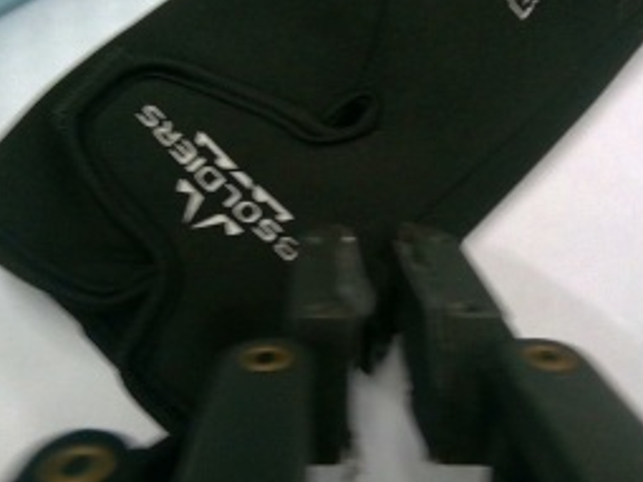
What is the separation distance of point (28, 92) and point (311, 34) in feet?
0.311

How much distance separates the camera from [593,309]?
11.1 centimetres

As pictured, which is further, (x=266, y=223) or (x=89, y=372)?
(x=89, y=372)

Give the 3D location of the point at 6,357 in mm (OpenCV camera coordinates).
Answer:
(-71, 26, 124)

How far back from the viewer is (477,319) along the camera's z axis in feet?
0.234

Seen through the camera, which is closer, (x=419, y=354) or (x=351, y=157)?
(x=419, y=354)

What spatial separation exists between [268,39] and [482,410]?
7.9cm

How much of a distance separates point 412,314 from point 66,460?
4.7 centimetres

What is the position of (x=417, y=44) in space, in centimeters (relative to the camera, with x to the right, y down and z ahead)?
(1.9, -3.9, 10.8)

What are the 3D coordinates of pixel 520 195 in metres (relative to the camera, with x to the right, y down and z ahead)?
(0.043, -0.010, 0.118)

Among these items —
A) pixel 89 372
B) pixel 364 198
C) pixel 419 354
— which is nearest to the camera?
pixel 419 354

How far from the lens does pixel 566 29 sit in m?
0.110

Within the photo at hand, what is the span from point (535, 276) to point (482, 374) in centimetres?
5.2

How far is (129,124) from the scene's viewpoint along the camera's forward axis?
11.8cm

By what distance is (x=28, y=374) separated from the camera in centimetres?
12.2

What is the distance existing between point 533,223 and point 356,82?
0.164 feet

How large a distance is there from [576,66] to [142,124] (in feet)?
0.295

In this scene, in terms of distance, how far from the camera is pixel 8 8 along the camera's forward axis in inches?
6.74

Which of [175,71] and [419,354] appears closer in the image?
[419,354]

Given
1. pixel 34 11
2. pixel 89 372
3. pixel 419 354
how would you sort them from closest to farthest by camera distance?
pixel 419 354, pixel 89 372, pixel 34 11

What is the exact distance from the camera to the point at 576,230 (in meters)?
0.118

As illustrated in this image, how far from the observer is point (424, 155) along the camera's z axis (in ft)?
0.328

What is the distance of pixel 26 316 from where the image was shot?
0.418 feet
